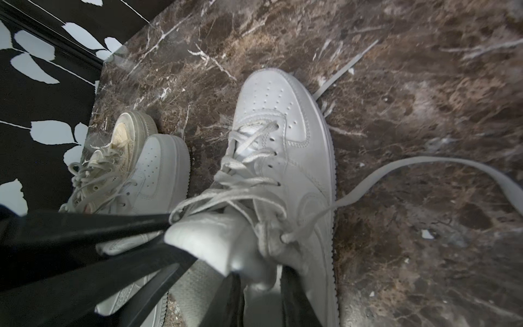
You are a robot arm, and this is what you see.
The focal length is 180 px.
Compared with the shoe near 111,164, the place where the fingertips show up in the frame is lower.
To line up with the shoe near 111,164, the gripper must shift left.
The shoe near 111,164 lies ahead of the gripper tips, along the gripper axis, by 0.211m.
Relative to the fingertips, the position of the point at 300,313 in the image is lower.
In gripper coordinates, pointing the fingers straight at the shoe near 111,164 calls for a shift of 0.247m to the left and 0.043m down.
